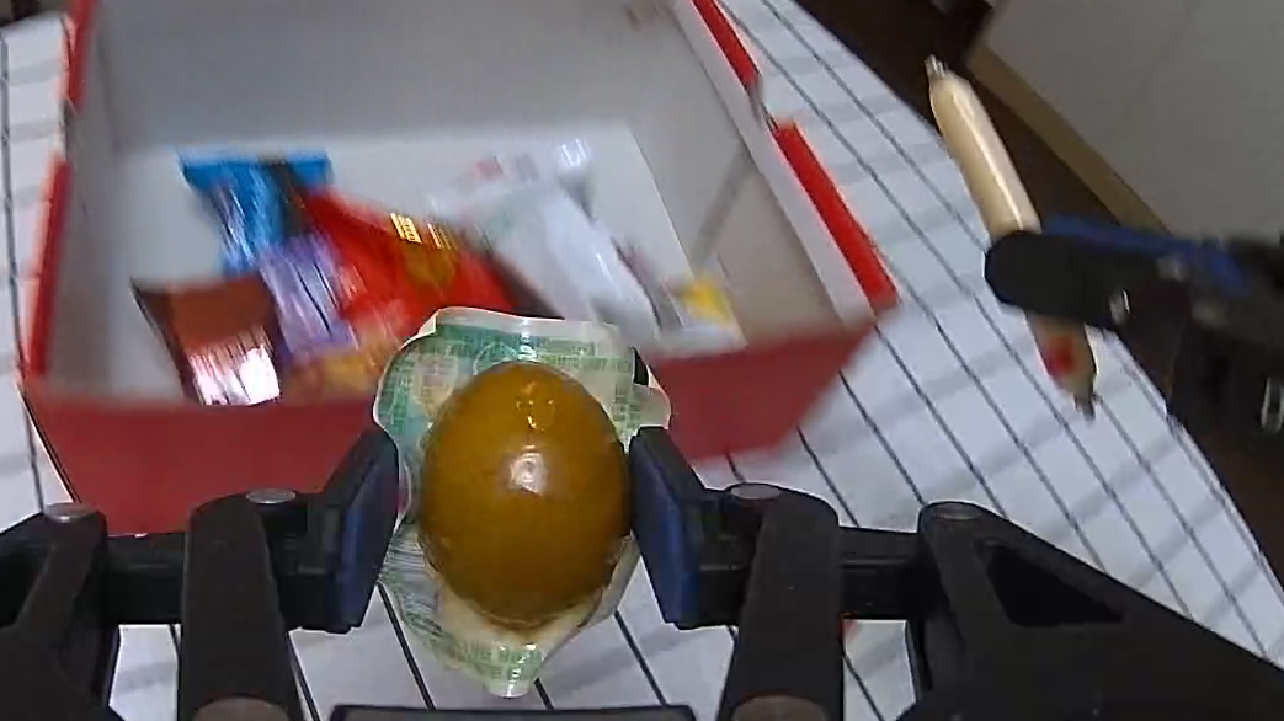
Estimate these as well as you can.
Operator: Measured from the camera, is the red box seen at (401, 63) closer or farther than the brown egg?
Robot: Farther
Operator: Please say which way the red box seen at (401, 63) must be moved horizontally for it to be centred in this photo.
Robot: Right
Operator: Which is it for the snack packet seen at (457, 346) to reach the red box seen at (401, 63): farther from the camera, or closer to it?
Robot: Farther
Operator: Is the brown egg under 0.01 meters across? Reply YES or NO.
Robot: NO
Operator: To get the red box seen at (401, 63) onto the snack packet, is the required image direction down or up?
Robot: Down
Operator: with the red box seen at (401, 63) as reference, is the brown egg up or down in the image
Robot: Down
